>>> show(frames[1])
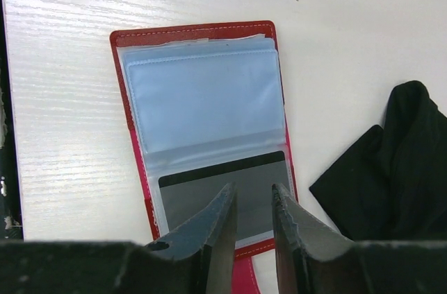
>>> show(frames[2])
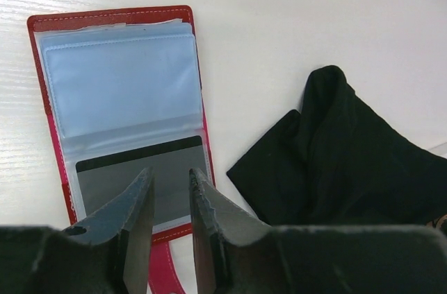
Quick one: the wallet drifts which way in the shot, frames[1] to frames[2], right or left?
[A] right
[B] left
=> [B] left
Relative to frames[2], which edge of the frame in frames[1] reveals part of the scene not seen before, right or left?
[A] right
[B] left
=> [B] left
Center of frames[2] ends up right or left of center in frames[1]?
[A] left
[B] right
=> [B] right
